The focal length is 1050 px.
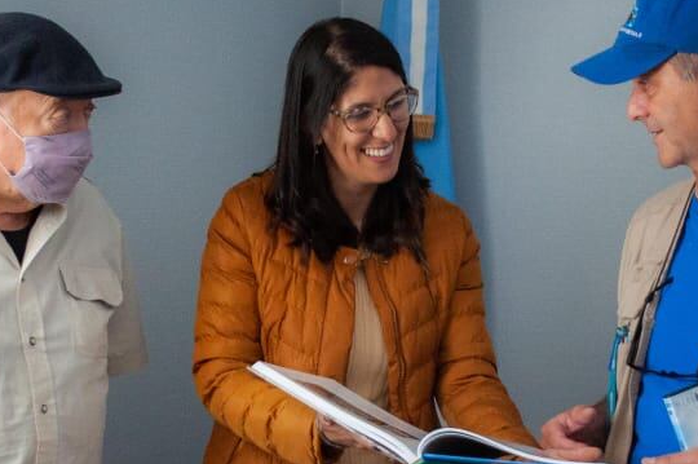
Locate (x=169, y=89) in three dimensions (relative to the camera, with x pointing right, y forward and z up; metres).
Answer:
(-0.43, 2.54, 0.34)

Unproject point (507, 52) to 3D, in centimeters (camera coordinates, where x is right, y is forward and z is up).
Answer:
(42, 286, 48)

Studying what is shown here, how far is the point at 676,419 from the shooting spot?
140cm

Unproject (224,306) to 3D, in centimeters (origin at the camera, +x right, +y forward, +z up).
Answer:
(-20, 171, -12)

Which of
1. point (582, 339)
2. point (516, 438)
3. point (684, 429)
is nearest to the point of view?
point (684, 429)

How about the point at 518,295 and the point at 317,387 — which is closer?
the point at 317,387

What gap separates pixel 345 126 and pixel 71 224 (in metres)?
0.48

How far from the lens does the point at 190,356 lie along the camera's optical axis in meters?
2.62

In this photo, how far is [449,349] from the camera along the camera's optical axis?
6.01 ft

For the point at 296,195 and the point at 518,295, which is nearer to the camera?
the point at 296,195

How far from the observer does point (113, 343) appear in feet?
6.02

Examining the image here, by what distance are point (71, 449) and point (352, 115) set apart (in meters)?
0.70

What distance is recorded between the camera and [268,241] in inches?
68.8

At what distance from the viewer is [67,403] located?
1597 mm

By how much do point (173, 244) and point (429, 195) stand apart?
87cm

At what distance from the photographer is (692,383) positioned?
1490 millimetres

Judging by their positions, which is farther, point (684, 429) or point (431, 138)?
point (431, 138)

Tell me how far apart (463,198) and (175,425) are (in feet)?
3.33

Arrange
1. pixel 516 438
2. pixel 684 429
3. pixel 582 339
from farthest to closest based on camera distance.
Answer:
pixel 582 339, pixel 516 438, pixel 684 429

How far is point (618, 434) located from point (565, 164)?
1247mm

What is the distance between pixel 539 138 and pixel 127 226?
1.10 m

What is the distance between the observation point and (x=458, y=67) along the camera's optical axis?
9.71 ft

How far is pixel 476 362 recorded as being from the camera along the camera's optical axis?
1.82 m
